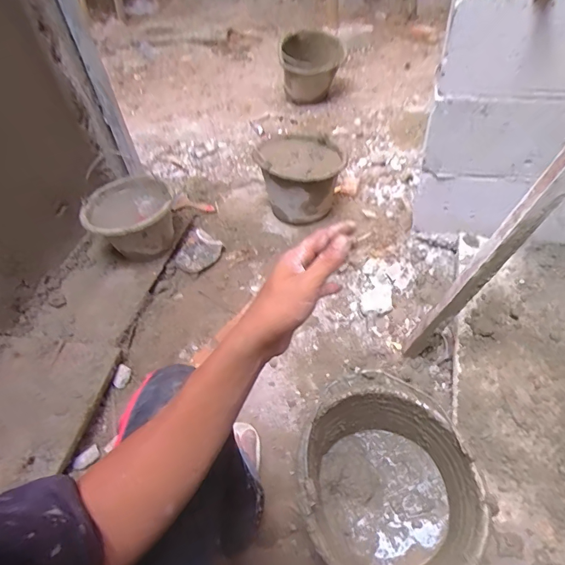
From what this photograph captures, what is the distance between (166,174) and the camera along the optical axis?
157.8cm

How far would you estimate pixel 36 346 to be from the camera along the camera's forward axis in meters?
1.060

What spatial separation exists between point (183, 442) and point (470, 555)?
46.6cm

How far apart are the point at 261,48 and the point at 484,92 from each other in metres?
1.576

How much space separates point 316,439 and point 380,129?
129.0 cm

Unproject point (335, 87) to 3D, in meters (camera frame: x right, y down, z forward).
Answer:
(0.227, -0.829, 1.761)

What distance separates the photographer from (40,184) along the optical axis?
1.142m

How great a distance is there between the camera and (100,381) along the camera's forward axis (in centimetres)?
93.7

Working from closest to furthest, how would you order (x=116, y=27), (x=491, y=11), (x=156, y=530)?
1. (x=156, y=530)
2. (x=491, y=11)
3. (x=116, y=27)

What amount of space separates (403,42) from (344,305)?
1640 millimetres

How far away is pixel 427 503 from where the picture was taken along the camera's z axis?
707mm

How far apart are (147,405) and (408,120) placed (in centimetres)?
150.4

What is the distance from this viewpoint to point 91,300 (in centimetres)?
115.9

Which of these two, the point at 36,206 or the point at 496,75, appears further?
the point at 36,206

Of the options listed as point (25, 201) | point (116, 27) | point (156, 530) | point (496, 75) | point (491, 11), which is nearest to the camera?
point (156, 530)

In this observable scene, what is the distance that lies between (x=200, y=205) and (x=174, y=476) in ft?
3.776

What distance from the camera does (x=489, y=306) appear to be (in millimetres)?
981

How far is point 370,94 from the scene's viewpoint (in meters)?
1.750

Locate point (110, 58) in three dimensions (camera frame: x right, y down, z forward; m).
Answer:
(-0.957, -1.250, 2.304)

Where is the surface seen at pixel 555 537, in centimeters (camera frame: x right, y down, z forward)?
(45.7, 42.7, 69.1)

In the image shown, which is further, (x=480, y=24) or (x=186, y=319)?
(x=186, y=319)

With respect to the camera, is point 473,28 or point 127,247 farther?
point 127,247

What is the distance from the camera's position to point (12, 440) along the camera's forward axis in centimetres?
86.5
